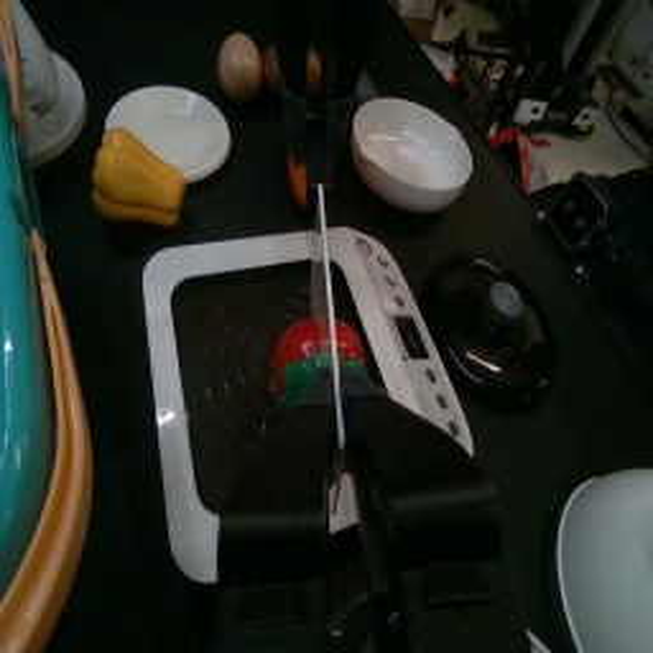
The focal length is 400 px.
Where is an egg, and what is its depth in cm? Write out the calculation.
Position in the image: (238, 59)
Edge pixels: (218, 68), (261, 68)
Size in the image = 261 - 218 = 43 px
Physical size ~ 4.0 cm
Distance = focal length * physical size / size in the image = 400 * 4.0 / 43 = 37.2 cm
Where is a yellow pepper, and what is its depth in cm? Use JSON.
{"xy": [133, 184], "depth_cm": 27.1}
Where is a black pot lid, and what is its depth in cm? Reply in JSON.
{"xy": [493, 337], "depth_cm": 30.2}
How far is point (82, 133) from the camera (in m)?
0.325
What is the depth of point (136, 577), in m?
0.198
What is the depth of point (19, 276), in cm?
11.6
